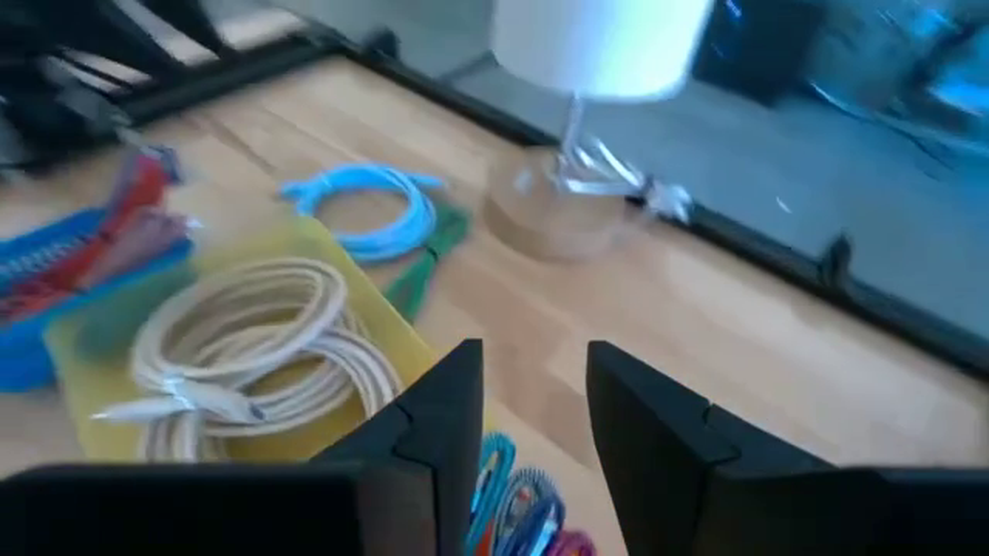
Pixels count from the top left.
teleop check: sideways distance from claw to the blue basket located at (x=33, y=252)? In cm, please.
35.8 left
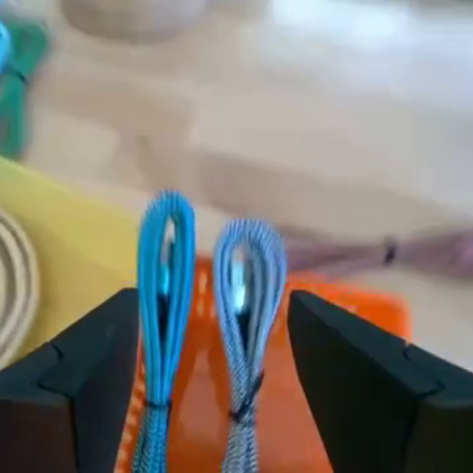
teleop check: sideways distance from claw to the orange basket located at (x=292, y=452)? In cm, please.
3.3 right
